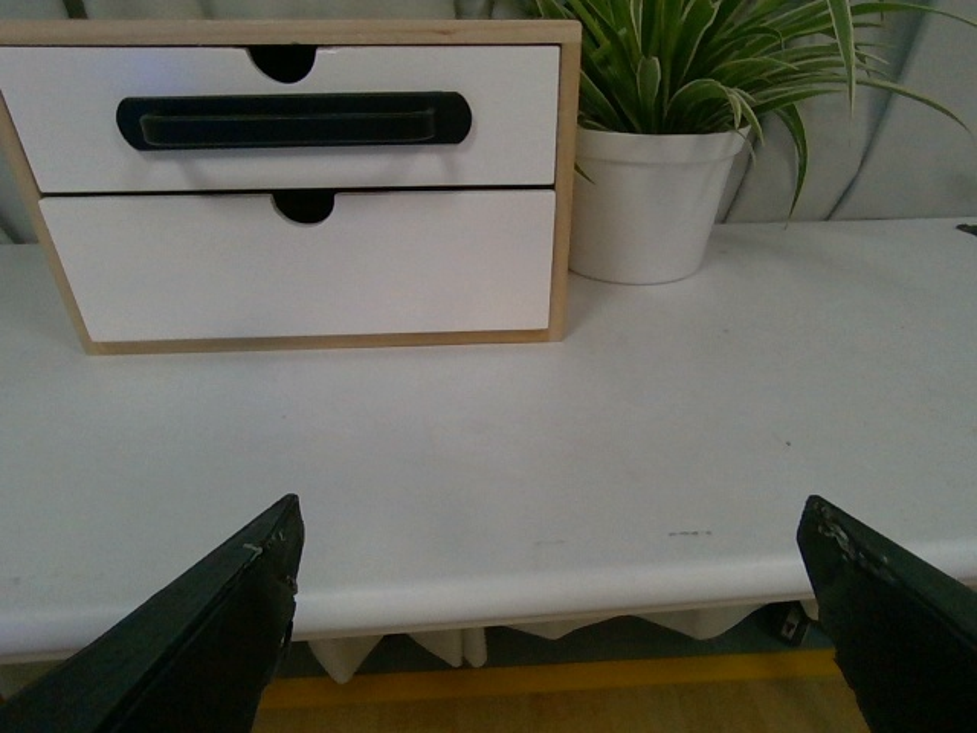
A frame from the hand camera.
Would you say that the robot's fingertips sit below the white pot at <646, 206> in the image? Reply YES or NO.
YES.

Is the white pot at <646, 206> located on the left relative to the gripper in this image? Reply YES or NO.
NO

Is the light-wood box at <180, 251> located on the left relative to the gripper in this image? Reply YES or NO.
YES

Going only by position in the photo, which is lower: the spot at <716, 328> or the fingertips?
The fingertips.

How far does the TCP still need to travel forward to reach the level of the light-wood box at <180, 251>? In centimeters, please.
31 centimeters.

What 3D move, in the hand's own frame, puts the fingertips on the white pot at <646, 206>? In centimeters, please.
Right by 12 centimeters, down by 6 centimeters, forward by 43 centimeters.

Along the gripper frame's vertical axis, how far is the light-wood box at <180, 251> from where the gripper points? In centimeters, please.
Down by 6 centimeters.

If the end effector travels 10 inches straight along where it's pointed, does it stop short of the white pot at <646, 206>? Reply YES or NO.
YES

